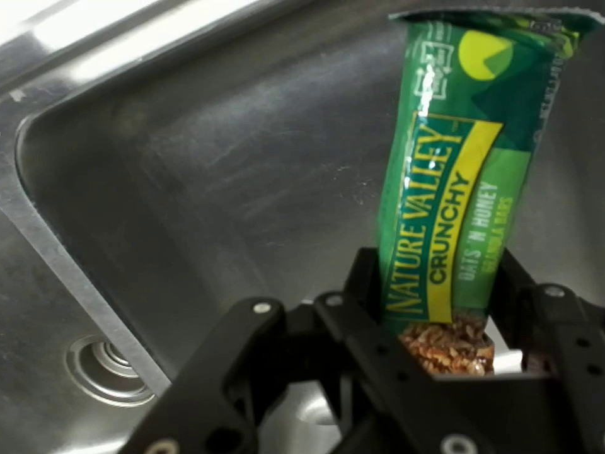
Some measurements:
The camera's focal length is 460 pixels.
What depth does the camera see point <249, 96> at?
(A) 16.7 centimeters
(B) 25.3 centimeters
(C) 38.3 centimeters
C
Range to point <343, 386>?
(A) 6.6 centimeters
(B) 10.6 centimeters
B
I'd like the distance from the camera to point <137, 350>.
(A) 13.5 centimeters
(B) 37.4 centimeters
(C) 22.5 centimeters
(D) 62.1 centimeters
B
How far is point <249, 345> from where the picture was taken?
(A) 10.6 centimeters
(B) 17.6 centimeters
(C) 6.4 centimeters
A
Checking: how far is point <343, 386> from point <138, 384>?
(A) 56.6 centimeters
(B) 98.3 centimeters
A
Which of the two, point <190, 218> or point <446, 21>, is further from the camera?
(A) point <190, 218>
(B) point <446, 21>
A
How much distance separates the camera from point <138, 384>?
(A) 108.7 centimeters
(B) 195.8 centimeters
(C) 60.3 centimeters
(D) 33.5 centimeters
C
